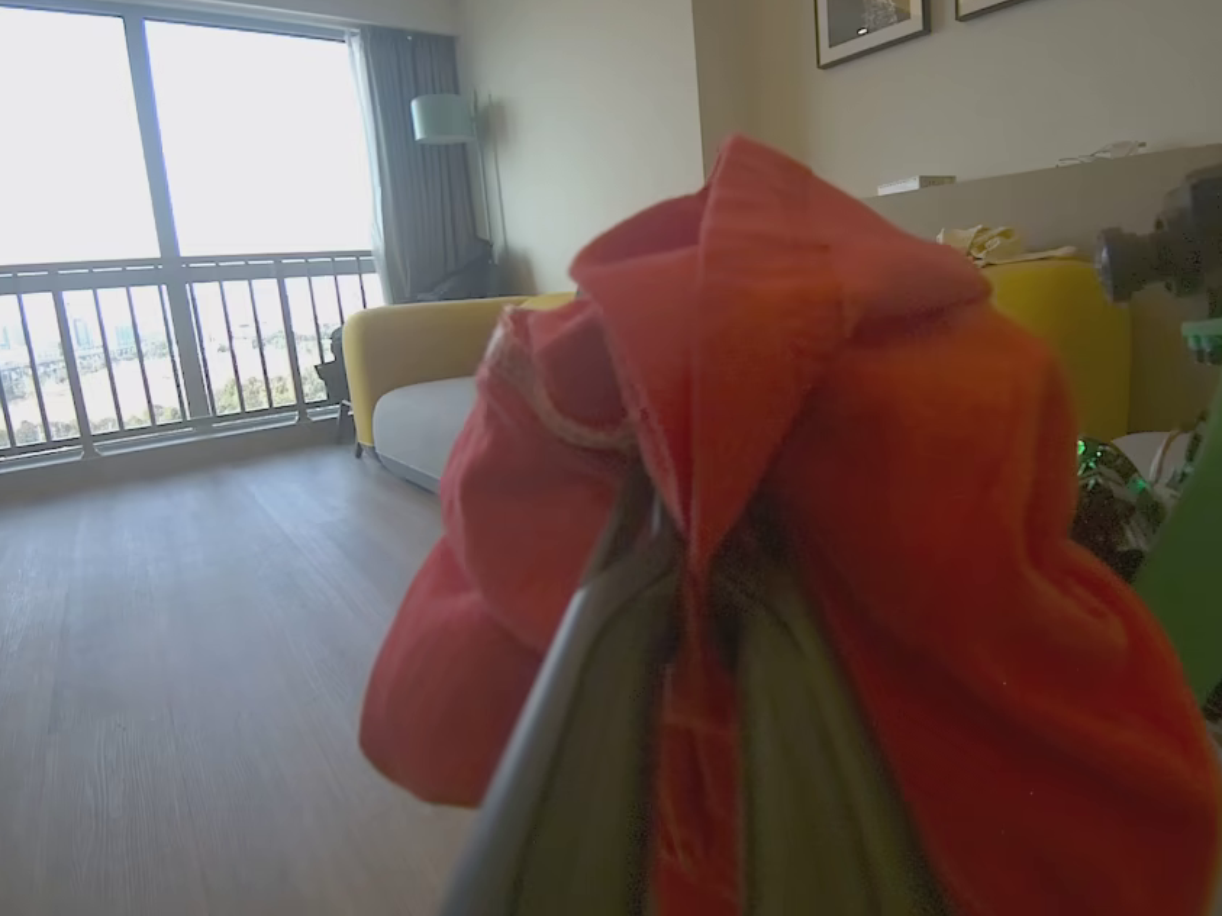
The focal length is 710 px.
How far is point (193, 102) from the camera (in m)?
3.142
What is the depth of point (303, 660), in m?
1.370
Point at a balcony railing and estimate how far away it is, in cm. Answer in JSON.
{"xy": [71, 354], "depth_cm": 287.8}
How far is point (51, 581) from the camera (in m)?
1.857
